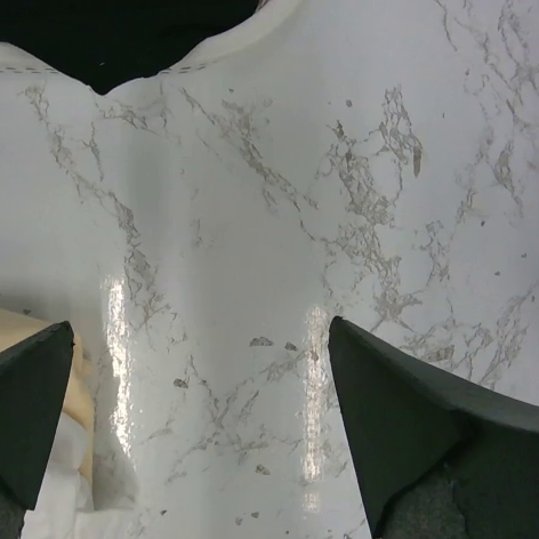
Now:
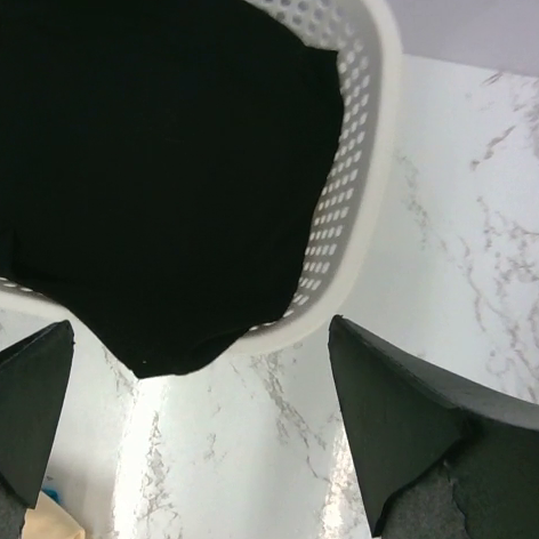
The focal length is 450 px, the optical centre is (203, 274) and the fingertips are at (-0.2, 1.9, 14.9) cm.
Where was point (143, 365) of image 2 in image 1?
[101, 69]
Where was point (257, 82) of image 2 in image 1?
out of view
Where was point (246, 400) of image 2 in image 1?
[224, 175]
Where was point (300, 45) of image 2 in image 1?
out of view
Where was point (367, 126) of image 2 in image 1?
out of view
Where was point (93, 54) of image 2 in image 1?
out of view
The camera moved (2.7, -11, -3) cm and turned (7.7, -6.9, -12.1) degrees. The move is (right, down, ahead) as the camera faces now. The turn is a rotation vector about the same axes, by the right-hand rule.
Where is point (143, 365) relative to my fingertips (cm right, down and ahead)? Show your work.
Same point in image 1: (101, 69)
Lens distortion: small
Without the rotation = (101, 69) rotated by (-7.7, 6.9, 12.1) degrees = (196, 130)
Shift in y = 130 - 365 = -235 px
Pixels from centre = 130 - 274 = -144 px
Depth = (focal length * move down - pixels from centre * move ahead) / shift = (450 * (-11) - (-144) * (-3)) / (-235) = (-4950 - 432) / (-235) = -5382 / (-235) = 22.9 cm
Right of the camera = (x - centre x) * depth / focal length = (143 - 203) * 22.9 / 450 = -3.1 cm
Down from the camera = (y - centre y) * depth / focal length = (365 - 274) * 22.9 / 450 = 4.6 cm
Offset = (right, down, depth) - fingertips = (-3.1, 4.6, 22.9) - (-0.2, 1.9, 14.9) = (-2.9, 2.7, 8.0) cm
Between the fingers? no
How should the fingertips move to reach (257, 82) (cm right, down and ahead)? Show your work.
Same point in image 1: out of view, so can't triangulate
Depth: about 31.3 cm
Right of the camera: about 3.8 cm
Down from the camera: about -13.5 cm
Offset = (right, down, depth) - fingertips = (3.8, -13.5, 31.3) - (-0.2, 1.9, 14.9) = (4.0, -15.4, 16.4) cm
Between the fingers? no
